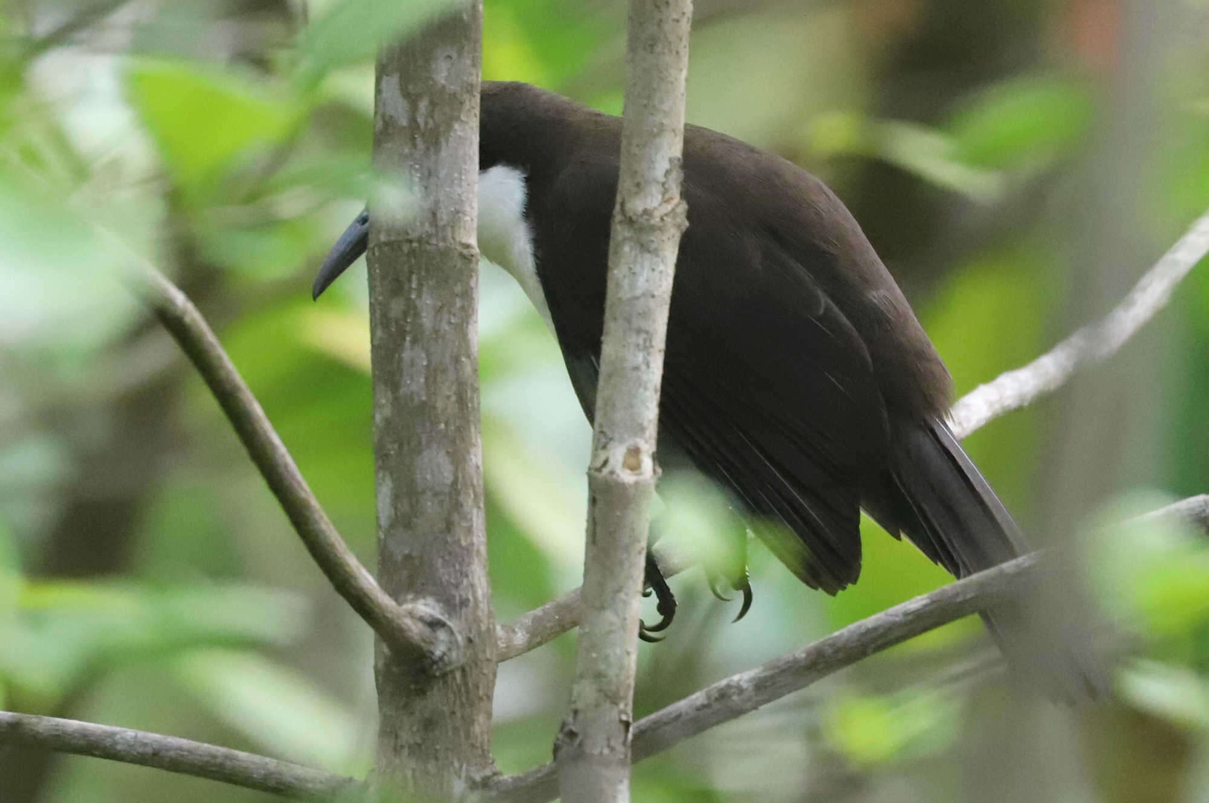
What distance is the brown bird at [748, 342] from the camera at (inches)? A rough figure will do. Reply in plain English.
The brown bird at [748, 342] lies at roughly 24 inches from the camera.
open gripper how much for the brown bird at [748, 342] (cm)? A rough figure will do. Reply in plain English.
The breadth of the brown bird at [748, 342] is about 12 centimetres.
